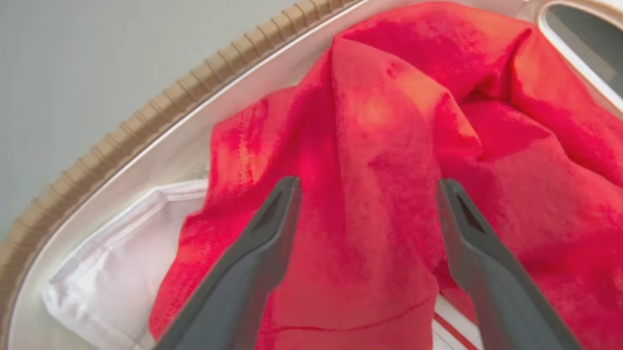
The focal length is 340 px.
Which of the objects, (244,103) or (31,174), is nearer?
(244,103)

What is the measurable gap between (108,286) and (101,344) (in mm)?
28

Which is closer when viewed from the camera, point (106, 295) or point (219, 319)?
point (219, 319)

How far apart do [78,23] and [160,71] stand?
3.61 inches

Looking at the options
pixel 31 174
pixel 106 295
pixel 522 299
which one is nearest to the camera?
pixel 522 299

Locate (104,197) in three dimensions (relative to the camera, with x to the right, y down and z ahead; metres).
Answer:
(-0.085, 0.009, 0.150)

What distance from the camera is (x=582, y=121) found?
0.465ft

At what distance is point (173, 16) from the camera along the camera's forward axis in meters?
0.316

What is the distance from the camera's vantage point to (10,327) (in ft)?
0.424

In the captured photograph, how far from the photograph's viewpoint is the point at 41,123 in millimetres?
294

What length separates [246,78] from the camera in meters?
0.162

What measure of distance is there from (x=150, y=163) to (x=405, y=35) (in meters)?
0.133

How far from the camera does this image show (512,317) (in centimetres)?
6.0

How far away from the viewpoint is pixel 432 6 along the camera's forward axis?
0.162m

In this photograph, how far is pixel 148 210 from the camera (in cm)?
16.4

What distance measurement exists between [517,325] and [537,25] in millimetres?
165

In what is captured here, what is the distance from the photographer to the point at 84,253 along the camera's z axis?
5.82 inches

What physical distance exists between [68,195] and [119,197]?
19mm

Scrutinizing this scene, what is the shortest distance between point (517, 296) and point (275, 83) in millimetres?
147

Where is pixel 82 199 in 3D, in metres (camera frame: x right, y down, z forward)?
(-0.090, 0.010, 0.144)

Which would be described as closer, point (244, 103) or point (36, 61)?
point (244, 103)

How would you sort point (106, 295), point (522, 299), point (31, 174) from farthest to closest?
point (31, 174) → point (106, 295) → point (522, 299)

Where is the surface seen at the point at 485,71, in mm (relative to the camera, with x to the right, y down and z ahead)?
(87, -52, 156)
